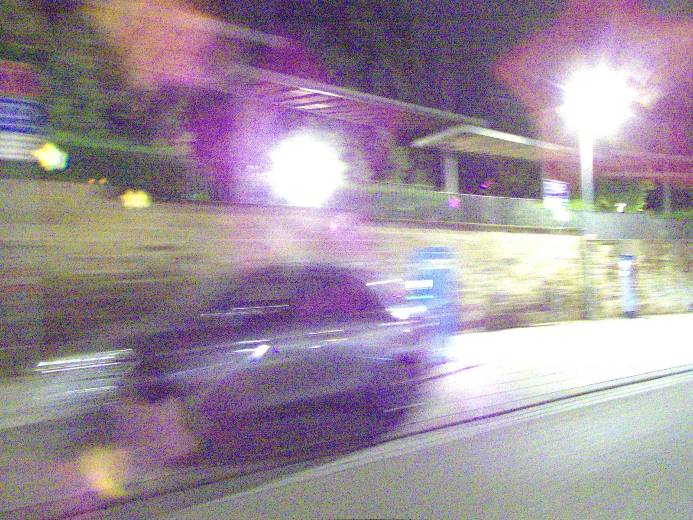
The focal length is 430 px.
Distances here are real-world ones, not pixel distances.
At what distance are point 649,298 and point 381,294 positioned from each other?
1343 cm

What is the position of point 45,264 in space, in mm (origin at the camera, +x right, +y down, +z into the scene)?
(-4075, 62, 6101)

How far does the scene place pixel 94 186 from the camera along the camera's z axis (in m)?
6.47

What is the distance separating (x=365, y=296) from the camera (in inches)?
189

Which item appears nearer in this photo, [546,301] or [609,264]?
[546,301]

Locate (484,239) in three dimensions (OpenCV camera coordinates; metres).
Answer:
(3.48, -0.50, 10.49)

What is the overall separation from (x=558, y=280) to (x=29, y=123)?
12.0 metres

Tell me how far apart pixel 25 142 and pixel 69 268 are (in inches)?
64.3

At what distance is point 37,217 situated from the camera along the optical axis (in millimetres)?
6074

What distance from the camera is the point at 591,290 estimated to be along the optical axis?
40.0 feet

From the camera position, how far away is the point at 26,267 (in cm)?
596

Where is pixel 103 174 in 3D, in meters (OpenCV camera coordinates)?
(-4.21, -1.43, 7.76)

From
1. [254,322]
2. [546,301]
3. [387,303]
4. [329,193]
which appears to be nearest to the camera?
[254,322]

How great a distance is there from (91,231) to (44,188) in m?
0.79

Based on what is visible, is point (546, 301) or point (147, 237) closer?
point (147, 237)

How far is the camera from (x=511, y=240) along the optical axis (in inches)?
432

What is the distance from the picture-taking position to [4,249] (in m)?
5.87

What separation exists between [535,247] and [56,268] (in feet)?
34.7

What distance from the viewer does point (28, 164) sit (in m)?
7.19

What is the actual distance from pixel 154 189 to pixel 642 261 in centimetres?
1471

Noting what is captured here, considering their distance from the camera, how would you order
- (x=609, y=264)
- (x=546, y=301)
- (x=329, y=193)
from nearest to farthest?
(x=329, y=193), (x=546, y=301), (x=609, y=264)

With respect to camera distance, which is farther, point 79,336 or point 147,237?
point 147,237

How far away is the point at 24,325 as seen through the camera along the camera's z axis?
5879mm
